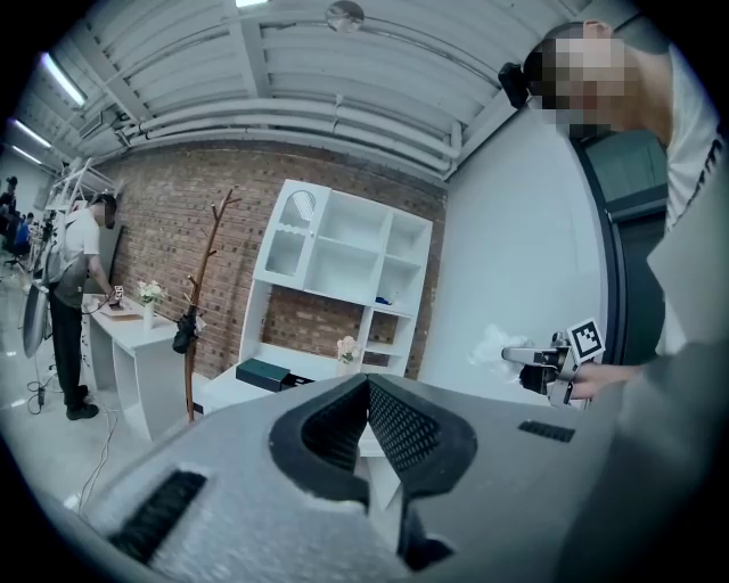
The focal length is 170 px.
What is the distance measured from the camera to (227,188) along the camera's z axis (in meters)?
1.12

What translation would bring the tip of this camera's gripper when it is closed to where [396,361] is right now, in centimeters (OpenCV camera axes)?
(21.2, 42.6, 99.4)

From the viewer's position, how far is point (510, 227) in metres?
0.80

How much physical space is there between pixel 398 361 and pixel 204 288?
1.56m

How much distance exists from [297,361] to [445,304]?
1.17 metres

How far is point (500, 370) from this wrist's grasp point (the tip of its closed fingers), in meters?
0.34

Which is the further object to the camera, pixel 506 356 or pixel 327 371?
pixel 327 371

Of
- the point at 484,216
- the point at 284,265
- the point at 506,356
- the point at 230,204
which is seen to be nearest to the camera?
the point at 506,356

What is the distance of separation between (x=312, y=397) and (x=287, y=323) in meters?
1.24

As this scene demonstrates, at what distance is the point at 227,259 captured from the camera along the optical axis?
1.11 metres

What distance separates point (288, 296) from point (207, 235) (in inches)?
34.89

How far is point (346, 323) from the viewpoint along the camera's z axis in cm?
126.6

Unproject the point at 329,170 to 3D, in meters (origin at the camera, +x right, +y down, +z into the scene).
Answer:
(-0.300, -1.047, 1.299)

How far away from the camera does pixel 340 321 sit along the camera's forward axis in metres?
1.26

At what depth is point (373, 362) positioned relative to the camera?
4.117 feet

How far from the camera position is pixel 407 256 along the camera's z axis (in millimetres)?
1304

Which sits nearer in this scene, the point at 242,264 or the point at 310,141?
the point at 242,264

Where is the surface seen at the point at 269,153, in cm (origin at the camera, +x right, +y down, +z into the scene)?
(-86.4, -125.5, 119.9)

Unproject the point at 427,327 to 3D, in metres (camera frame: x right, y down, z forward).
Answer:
(0.535, 0.311, 1.392)

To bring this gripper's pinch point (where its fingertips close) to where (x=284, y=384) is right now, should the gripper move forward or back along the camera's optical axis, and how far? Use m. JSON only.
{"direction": "forward", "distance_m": 0.612}

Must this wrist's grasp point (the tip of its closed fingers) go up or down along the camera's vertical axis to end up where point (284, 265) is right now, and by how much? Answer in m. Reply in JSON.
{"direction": "up", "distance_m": 0.192}

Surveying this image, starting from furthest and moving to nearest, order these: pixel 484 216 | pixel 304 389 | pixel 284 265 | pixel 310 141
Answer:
pixel 310 141
pixel 484 216
pixel 284 265
pixel 304 389

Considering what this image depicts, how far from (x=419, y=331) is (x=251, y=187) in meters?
1.87

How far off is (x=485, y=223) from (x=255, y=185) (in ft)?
5.94

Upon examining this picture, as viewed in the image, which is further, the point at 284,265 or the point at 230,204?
the point at 230,204

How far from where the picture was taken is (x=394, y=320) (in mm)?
1336

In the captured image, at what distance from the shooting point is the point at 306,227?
3.057 feet
